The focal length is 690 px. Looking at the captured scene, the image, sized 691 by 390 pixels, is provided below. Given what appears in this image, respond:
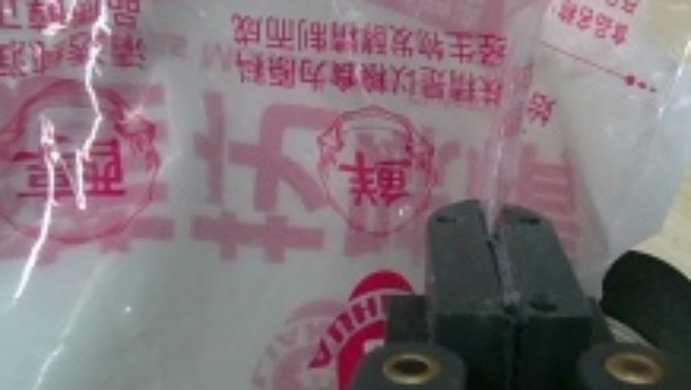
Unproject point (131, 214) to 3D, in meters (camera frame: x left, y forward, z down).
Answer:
(0.037, 0.127, 0.003)

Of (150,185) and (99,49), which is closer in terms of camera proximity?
(99,49)

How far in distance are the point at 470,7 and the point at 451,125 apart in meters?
0.026

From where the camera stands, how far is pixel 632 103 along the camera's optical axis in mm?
138

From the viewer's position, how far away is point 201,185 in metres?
0.139

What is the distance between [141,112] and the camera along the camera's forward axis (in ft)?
0.431

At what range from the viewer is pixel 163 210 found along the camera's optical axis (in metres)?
0.130

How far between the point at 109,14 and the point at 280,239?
0.047 meters

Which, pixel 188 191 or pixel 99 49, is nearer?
pixel 99 49

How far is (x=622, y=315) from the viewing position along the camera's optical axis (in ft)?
0.373

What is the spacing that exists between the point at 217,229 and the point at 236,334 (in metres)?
0.019

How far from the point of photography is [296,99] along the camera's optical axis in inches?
5.48

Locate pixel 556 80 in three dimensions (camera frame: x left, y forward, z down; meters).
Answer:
(-0.041, 0.130, -0.022)

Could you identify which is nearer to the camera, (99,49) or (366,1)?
(99,49)

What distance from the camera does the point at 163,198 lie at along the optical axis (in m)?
0.133

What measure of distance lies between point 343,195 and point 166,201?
3.3 centimetres

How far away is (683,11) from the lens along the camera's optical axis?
136 millimetres

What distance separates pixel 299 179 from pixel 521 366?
6.2 cm

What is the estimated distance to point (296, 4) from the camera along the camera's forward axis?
0.137 metres

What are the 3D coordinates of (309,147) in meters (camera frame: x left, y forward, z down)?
(0.006, 0.130, -0.009)

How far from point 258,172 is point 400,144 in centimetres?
3.0
